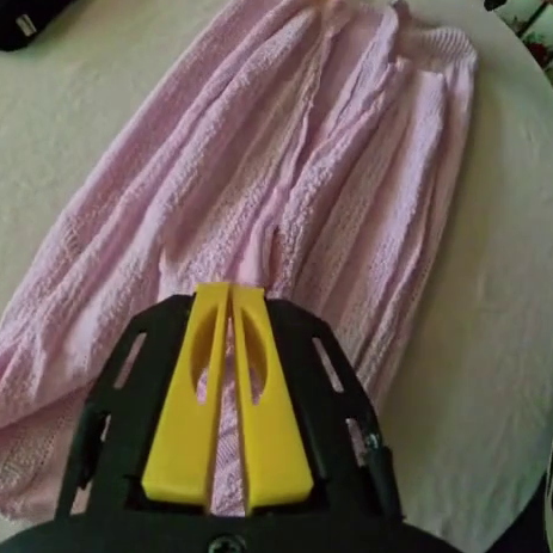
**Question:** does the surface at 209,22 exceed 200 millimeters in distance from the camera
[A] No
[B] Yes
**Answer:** [B] Yes

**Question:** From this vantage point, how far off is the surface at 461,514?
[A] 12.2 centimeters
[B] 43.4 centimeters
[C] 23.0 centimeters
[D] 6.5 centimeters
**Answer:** [C] 23.0 centimeters

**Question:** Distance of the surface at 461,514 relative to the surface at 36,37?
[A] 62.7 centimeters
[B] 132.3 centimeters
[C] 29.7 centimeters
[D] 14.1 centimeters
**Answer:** [A] 62.7 centimeters

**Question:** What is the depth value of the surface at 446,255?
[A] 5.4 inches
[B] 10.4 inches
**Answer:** [B] 10.4 inches

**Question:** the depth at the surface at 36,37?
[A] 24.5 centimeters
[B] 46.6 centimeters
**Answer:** [A] 24.5 centimeters

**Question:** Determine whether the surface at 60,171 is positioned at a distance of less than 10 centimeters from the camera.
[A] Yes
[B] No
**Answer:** [B] No

